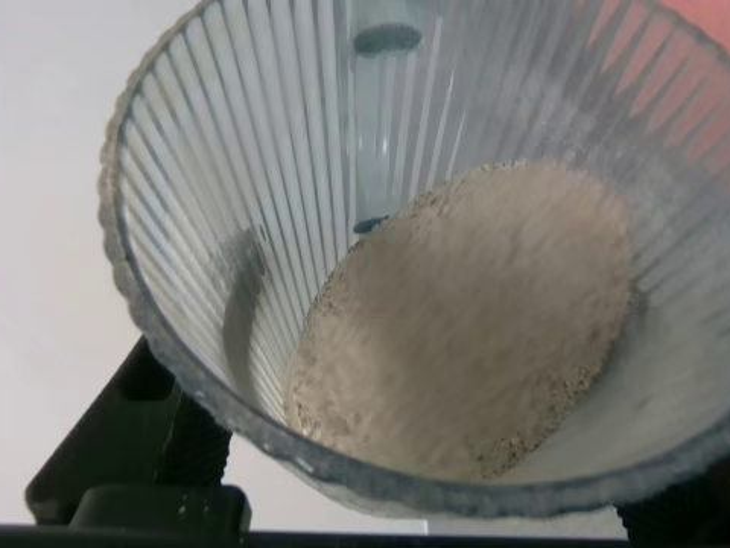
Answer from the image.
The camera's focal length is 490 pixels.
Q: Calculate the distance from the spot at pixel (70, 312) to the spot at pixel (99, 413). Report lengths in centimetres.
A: 31.2 centimetres
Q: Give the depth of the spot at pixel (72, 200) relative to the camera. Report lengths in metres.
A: 0.340 metres
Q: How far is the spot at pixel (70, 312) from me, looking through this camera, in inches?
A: 13.4 inches
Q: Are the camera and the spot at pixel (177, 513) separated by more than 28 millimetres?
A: yes
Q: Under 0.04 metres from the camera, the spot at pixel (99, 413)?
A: no
